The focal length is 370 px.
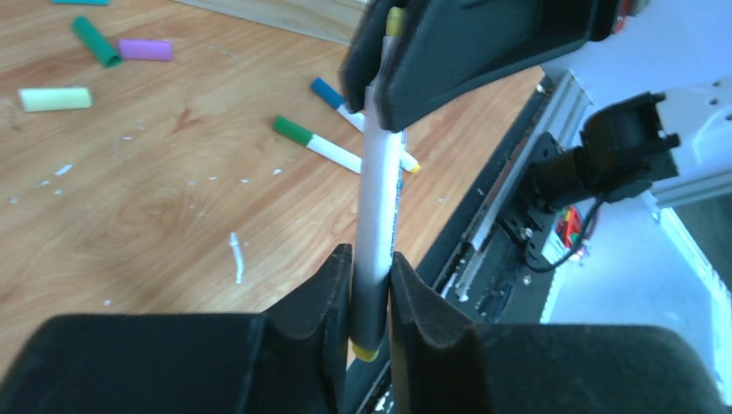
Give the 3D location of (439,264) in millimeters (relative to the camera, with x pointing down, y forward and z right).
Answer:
(50, 348, 63)

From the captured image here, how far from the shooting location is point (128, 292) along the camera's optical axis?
206 millimetres

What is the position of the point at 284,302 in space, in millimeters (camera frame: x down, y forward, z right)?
(22, 88, -21)

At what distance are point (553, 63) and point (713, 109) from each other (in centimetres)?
37.9

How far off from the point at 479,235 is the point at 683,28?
46.4cm

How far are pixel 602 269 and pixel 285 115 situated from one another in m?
0.46

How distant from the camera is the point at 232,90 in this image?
0.914ft

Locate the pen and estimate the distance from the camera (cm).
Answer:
(377, 198), 10.9 cm

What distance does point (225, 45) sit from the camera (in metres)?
0.29

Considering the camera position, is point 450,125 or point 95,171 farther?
point 450,125

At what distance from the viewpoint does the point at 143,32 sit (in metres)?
0.25

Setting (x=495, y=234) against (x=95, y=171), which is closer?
(x=95, y=171)

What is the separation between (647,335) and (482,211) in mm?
383

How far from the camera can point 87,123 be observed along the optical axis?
0.22 m

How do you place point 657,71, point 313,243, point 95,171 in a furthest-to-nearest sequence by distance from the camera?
1. point 657,71
2. point 313,243
3. point 95,171

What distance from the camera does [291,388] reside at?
0.157 ft

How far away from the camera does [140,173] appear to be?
8.93 inches

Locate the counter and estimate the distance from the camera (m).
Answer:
[155,198], 0.228 m

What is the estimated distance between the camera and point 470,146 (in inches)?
16.60
